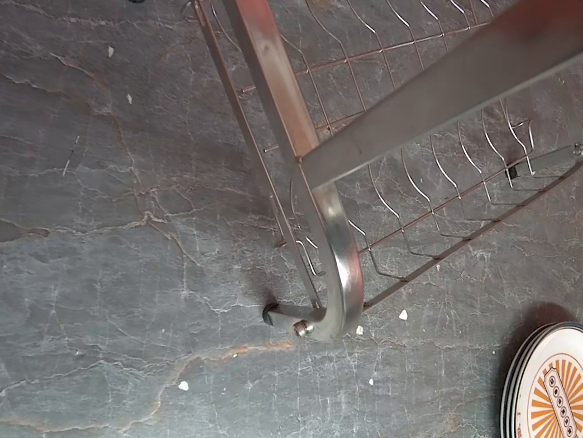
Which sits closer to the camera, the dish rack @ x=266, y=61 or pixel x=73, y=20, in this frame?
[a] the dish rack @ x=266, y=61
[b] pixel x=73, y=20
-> a
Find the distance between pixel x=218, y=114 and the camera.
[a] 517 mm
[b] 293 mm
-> b
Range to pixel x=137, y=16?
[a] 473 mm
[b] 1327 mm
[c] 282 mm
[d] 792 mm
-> c
